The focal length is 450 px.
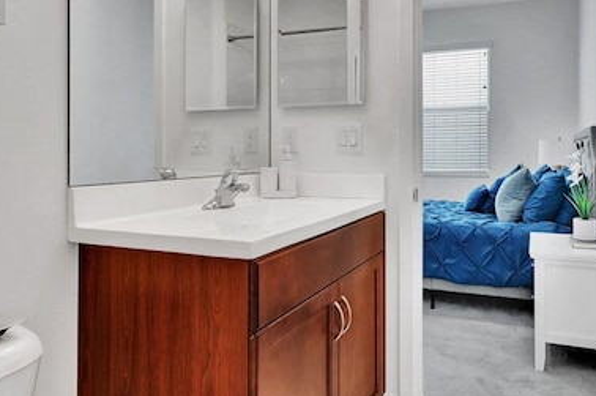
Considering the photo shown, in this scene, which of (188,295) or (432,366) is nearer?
(188,295)

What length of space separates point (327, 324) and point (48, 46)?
1.01 m

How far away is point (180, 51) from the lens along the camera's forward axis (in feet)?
5.15

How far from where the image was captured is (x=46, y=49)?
3.78ft

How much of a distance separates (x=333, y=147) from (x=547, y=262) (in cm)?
121

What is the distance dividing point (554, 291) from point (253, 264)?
1.73 metres

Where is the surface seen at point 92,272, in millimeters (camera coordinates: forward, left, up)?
(1241, 501, -179)

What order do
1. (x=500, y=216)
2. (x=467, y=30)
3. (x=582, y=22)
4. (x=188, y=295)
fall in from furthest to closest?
(x=467, y=30)
(x=582, y=22)
(x=500, y=216)
(x=188, y=295)

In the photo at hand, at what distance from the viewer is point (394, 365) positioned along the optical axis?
70.2 inches

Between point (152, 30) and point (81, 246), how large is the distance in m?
0.68

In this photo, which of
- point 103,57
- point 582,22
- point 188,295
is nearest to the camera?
point 188,295

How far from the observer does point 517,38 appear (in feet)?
15.3

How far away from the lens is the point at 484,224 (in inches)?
113

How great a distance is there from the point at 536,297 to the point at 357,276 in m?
1.18

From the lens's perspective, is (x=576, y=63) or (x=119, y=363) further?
(x=576, y=63)

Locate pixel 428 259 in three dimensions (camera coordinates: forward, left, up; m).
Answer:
(3.00, -0.90, -0.42)

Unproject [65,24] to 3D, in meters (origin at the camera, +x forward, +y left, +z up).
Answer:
(1.19, 0.57, 0.44)

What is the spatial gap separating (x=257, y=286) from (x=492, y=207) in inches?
118

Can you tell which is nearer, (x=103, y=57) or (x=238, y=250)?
(x=238, y=250)

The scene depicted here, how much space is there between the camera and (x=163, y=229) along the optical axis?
3.85 feet

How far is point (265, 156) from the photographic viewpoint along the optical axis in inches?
77.2

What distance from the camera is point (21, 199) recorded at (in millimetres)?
1125

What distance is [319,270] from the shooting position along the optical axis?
4.16 feet
